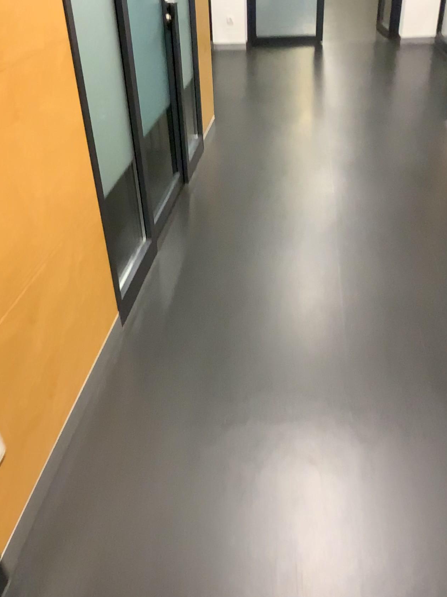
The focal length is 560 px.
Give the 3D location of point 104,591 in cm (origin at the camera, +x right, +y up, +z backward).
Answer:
(-29, -72, -138)

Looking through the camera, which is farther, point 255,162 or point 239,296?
point 255,162

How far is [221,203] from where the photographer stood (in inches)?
130

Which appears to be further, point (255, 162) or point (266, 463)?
point (255, 162)

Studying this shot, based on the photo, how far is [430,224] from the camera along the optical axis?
9.83 feet

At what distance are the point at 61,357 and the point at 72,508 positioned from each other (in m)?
0.44

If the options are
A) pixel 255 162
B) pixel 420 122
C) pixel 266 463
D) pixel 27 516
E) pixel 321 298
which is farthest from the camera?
pixel 420 122

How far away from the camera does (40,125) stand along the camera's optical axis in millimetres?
1504

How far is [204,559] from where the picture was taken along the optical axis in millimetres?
1429

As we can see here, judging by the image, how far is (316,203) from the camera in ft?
10.5

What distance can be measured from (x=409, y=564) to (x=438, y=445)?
0.42 m

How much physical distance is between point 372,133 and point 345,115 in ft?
1.46

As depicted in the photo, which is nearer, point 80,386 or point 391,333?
point 80,386

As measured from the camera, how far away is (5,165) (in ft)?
4.36

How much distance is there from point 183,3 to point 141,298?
216 cm

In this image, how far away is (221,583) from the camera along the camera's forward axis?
1382mm

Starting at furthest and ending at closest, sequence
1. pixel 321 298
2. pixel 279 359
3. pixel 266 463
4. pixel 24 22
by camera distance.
pixel 321 298
pixel 279 359
pixel 266 463
pixel 24 22

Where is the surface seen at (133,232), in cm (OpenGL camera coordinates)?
(-39, 29, -243)

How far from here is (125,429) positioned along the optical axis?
181 centimetres

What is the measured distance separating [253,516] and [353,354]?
0.77m

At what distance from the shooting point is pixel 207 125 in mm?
4196

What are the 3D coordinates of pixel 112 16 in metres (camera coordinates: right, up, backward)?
(-0.40, 1.02, -2.04)

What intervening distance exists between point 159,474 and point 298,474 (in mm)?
404
